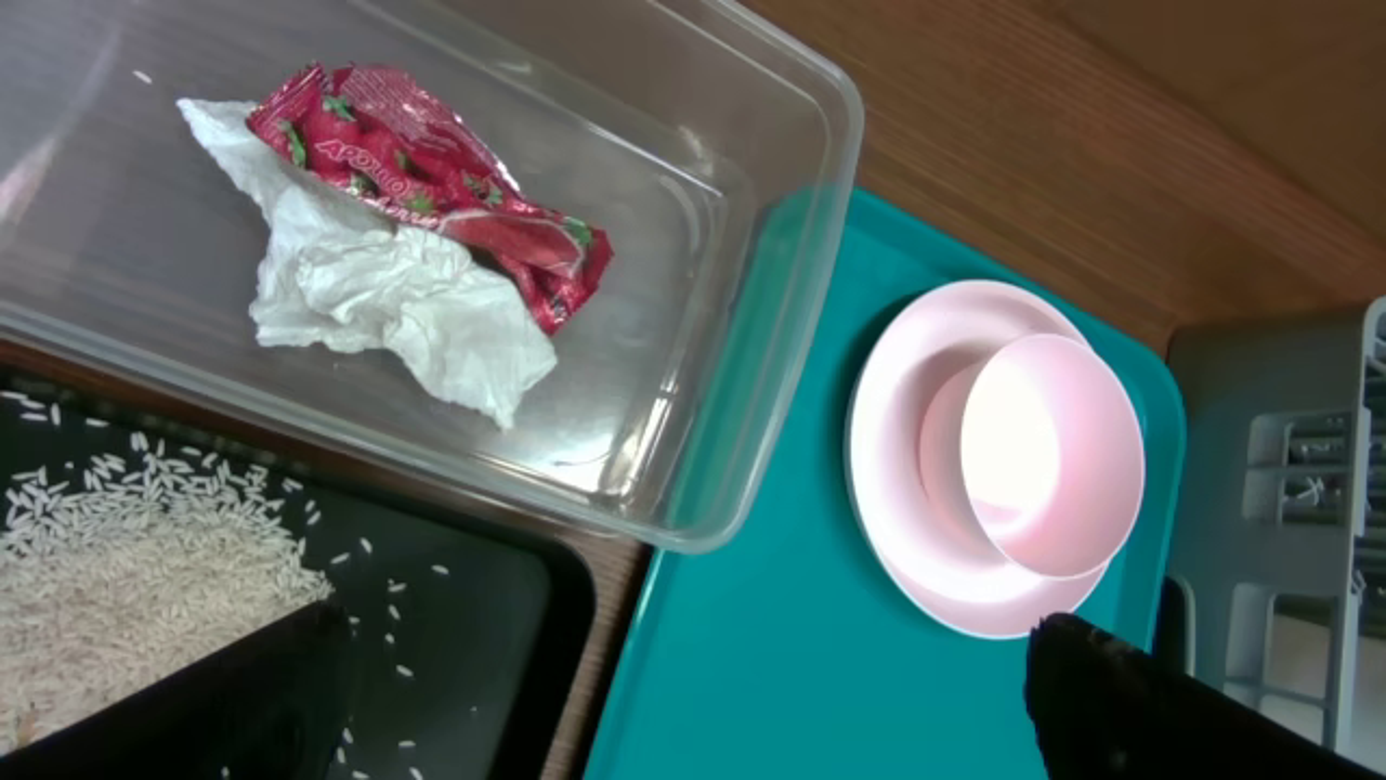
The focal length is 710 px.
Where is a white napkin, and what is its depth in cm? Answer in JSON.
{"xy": [373, 284], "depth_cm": 25.6}
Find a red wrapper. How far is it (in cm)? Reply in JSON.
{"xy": [349, 120], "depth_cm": 25.2}
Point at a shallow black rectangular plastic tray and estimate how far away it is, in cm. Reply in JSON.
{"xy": [488, 631], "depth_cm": 29.1}
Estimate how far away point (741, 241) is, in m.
0.342
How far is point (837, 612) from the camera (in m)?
0.350
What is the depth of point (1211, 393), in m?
0.431
